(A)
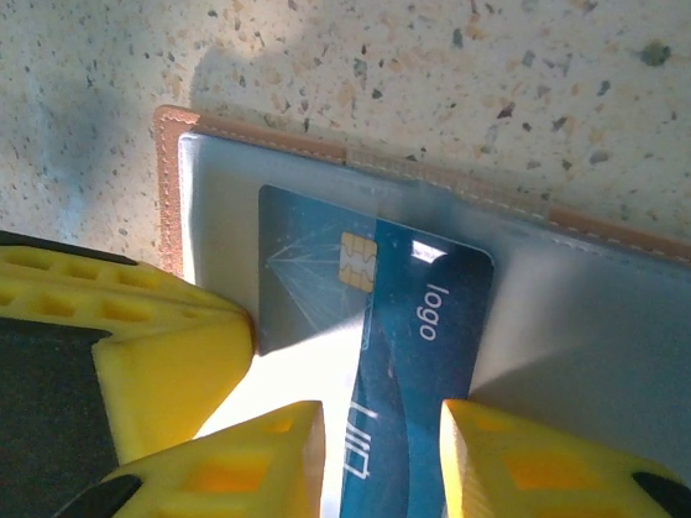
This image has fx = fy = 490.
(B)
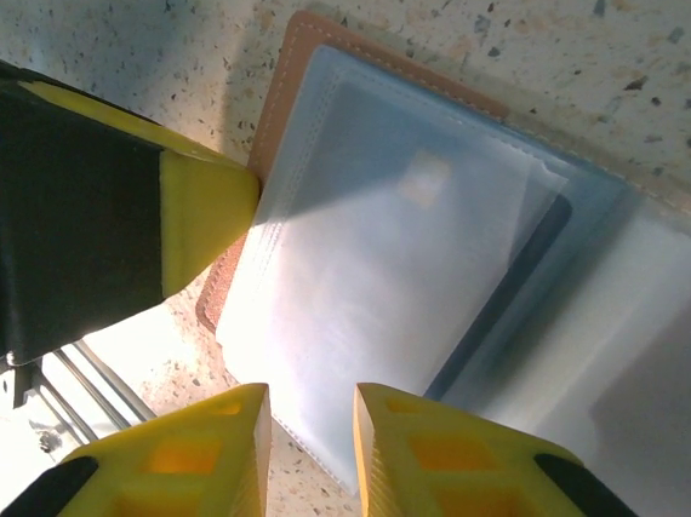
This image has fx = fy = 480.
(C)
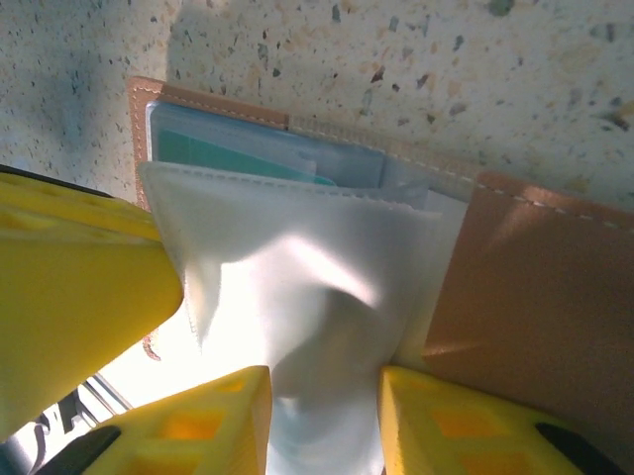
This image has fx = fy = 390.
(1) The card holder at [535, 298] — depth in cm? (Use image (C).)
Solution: 6.6 cm.
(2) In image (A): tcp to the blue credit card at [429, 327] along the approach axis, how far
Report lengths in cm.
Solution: 0.9 cm.
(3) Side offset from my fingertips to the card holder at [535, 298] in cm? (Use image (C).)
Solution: Right 3.6 cm.
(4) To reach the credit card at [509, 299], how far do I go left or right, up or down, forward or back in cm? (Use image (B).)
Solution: Right 3.9 cm, up 1.8 cm, forward 1.1 cm.
